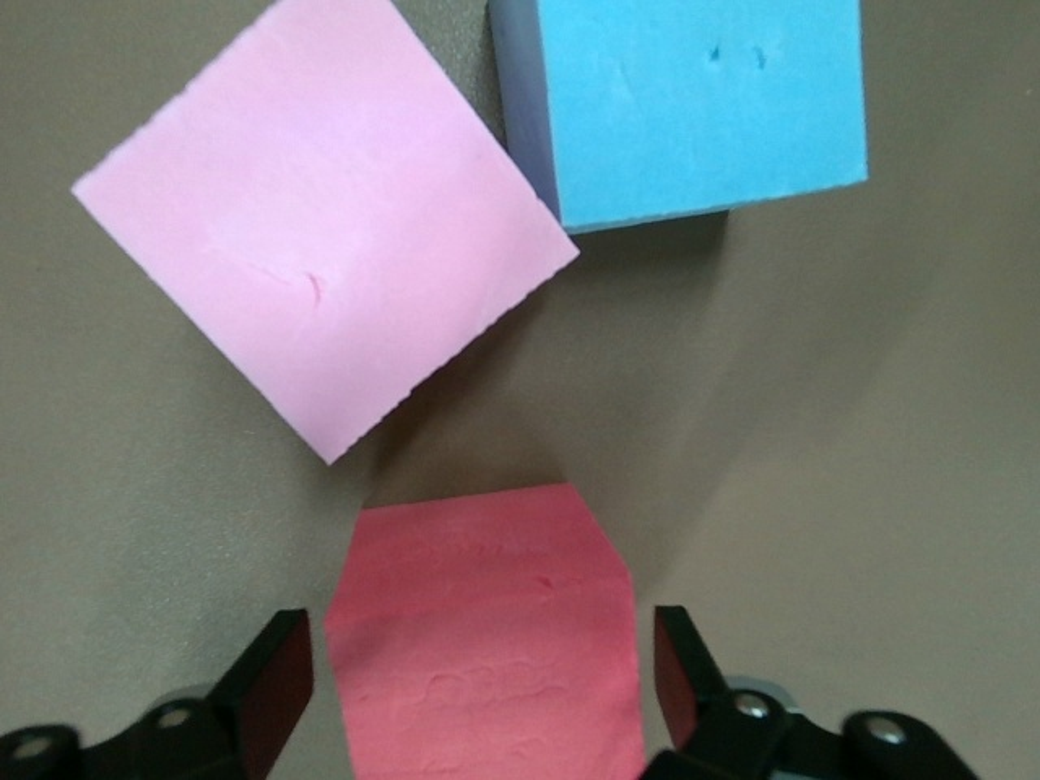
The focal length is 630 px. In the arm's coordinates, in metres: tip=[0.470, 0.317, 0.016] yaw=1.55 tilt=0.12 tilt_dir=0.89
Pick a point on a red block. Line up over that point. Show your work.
Red block: pixel (488, 632)
Going straight down, the gripper lands at: (482, 621)
Gap right in the picture ~ 0.001 m
Gap up in the picture ~ 0.019 m
Picture right, in the arm's axes = (cos(yaw), sin(yaw)) = (cos(1.55), sin(1.55)) = (0.021, 1.000)
Picture up, in the arm's axes = (-sin(yaw), cos(yaw)) = (-1.000, 0.021)
Move = gap right * picture right + gap up * picture up = 0.001 * (0.021, 1.000) + 0.019 * (-1.000, 0.021) = (-0.019, 0.001) m
New position = tip + move = (0.470, 0.317) + (-0.019, 0.001) = (0.451, 0.318) m
Length of the move = sqrt((-0.019)**2 + 0.001**2) = 0.019 m
Lined up already (within 0.02 m)? 0.019 < 0.02, so yes
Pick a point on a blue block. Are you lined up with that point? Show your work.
Blue block: pixel (683, 99)
Going straight down, the gripper lands at: (482, 621)
Gap right in the picture ~ 0.037 m
Gap up in the picture ~ 0.119 m
Picture right, in the arm's axes = (cos(yaw), sin(yaw)) = (cos(1.55), sin(1.55)) = (0.021, 1.000)
Picture up, in the arm's axes = (-sin(yaw), cos(yaw)) = (-1.000, 0.021)
Move = gap right * picture right + gap up * picture up = 0.037 * (0.021, 1.000) + 0.119 * (-1.000, 0.021) = (-0.118, 0.039) m
New position = tip + move = (0.470, 0.317) + (-0.118, 0.039) = (0.352, 0.356) m
Length of the move = sqrt((-0.118)**2 + 0.039**2) = 0.124 m
Lined up (within 0.02 m)? 0.124 >= 0.02, so no
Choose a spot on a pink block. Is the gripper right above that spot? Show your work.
Pink block: pixel (325, 221)
Going straight down, the gripper lands at: (482, 621)
Gap right in the picture ~ -0.025 m
Gap up in the picture ~ 0.099 m
Picture right, in the arm's axes = (cos(yaw), sin(yaw)) = (cos(1.55), sin(1.55)) = (0.021, 1.000)
Picture up, in the arm's axes = (-sin(yaw), cos(yaw)) = (-1.000, 0.021)
Move = gap right * picture right + gap up * picture up = -0.025 * (0.021, 1.000) + 0.099 * (-1.000, 0.021) = (-0.100, -0.023) m
New position = tip + move = (0.470, 0.317) + (-0.100, -0.023) = (0.370, 0.294) m
Length of the move = sqrt((-0.100)**2 + (-0.023)**2) = 0.103 m
Lined up (within 0.02 m)? 0.103 >= 0.02, so no
